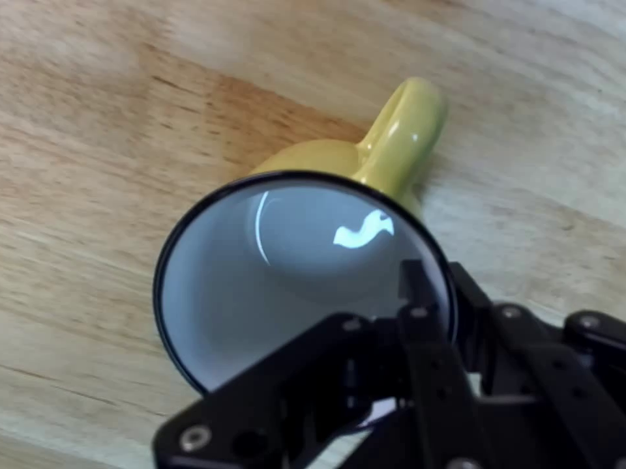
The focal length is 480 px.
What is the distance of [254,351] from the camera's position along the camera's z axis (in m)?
0.19

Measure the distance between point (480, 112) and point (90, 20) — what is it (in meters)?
0.17

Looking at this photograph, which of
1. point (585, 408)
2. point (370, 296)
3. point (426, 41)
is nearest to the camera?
point (585, 408)

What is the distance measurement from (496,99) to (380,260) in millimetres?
87

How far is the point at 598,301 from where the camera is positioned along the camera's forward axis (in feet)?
0.76

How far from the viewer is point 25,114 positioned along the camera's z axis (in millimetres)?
226

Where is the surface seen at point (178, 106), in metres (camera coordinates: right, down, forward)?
(-0.059, -0.057, 0.217)

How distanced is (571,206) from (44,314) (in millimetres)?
276

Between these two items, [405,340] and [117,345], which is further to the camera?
[117,345]

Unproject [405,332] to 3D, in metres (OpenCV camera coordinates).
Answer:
(0.023, 0.024, 0.116)

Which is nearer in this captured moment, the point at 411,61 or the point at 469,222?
the point at 411,61

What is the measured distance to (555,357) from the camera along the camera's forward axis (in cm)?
9.6

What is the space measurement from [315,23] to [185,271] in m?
0.11

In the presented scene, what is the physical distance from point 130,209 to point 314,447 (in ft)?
0.55

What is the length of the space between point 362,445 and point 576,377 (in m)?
0.04

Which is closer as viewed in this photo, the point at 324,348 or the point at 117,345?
the point at 324,348

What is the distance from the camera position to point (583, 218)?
21.6 cm

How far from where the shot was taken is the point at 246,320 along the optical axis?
7.71 inches

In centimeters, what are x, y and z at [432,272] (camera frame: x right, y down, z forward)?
(3.8, 1.2, 15.0)

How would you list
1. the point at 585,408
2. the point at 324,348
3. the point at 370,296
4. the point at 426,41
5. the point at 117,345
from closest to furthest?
the point at 585,408
the point at 324,348
the point at 426,41
the point at 370,296
the point at 117,345

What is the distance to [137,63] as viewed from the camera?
0.21 meters

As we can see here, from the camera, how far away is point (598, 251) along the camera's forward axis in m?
0.22

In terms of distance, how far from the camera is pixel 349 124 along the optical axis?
0.21 meters
